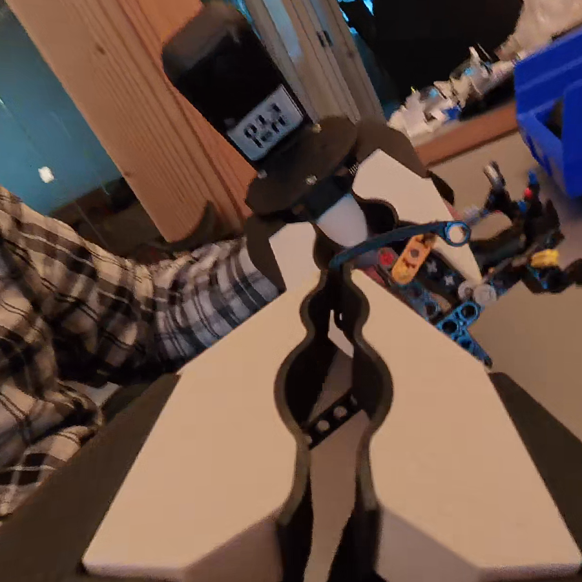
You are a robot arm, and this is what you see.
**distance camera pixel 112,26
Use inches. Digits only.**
27.8

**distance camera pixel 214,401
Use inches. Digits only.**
3.5

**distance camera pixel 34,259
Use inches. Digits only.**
16.3

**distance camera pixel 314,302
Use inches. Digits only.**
4.6

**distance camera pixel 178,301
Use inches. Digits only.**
17.7

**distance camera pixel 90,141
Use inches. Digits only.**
132.1

